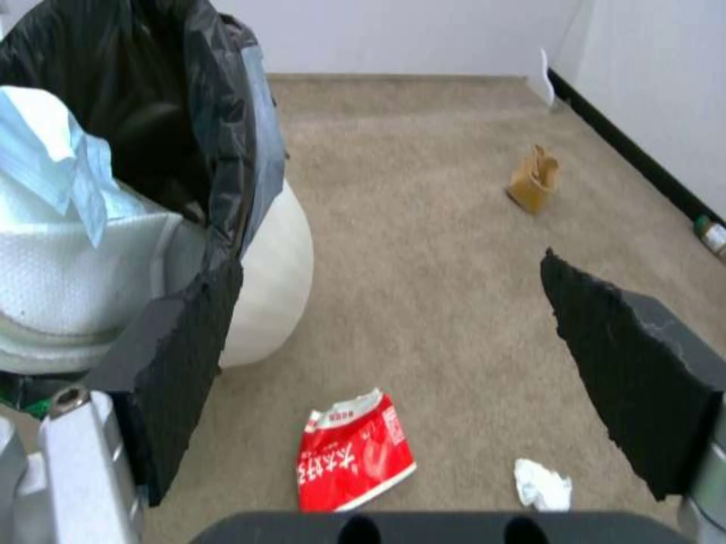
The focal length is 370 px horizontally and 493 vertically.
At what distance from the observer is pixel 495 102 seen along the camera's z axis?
4.217 feet

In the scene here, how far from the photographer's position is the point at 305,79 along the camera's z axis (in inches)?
40.32

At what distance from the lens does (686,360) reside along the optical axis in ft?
0.24

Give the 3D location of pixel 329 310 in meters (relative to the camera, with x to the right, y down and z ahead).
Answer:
(-0.059, 0.046, 0.629)

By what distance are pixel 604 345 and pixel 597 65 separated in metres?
1.62

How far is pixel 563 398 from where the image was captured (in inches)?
25.60

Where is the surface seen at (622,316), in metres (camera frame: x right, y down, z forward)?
(0.061, 0.008, 0.086)

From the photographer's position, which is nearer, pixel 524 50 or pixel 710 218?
pixel 710 218

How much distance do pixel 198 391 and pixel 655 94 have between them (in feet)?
5.20

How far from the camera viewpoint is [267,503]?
44.7 cm

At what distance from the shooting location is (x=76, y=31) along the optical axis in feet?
1.01

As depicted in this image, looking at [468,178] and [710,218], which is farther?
[710,218]

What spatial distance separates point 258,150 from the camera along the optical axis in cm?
27.4

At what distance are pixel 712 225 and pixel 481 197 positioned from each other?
760 mm

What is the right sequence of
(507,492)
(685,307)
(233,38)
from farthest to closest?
1. (685,307)
2. (507,492)
3. (233,38)

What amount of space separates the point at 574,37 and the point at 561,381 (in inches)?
47.72

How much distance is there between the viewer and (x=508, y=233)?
88.2 centimetres

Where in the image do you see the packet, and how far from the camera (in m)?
(352, 452), 0.481 m
